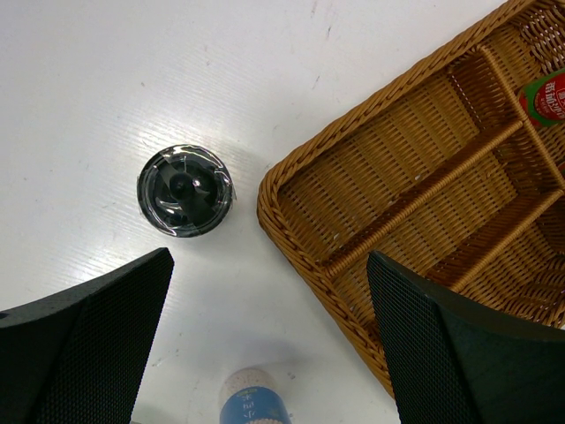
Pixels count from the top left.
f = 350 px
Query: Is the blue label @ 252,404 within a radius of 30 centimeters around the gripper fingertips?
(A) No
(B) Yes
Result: B
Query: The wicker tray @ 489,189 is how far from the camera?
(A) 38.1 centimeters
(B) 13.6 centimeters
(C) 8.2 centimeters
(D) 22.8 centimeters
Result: A
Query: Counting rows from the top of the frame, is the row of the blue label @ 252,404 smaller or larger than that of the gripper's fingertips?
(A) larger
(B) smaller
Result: A
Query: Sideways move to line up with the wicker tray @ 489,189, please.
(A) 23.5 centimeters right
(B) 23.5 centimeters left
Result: A
